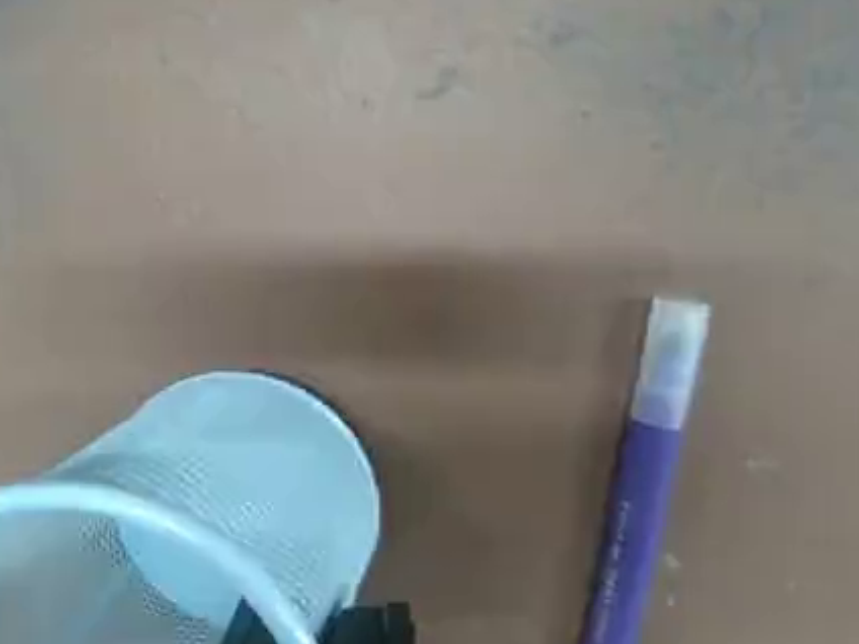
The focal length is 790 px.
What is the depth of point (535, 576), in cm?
24.4
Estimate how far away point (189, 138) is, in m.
0.21
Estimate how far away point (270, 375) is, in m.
0.23
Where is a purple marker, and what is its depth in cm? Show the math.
Position in the image: (635, 513)
Edges: (609, 501), (666, 513)
Apparent size = √((666 - 609)² + (513 - 501)²) = 58 px
Actual size ≈ 1.7 cm
Depth = focal length × actual size / apparent size = 790 × 1.7 / 58 = 23.2 cm
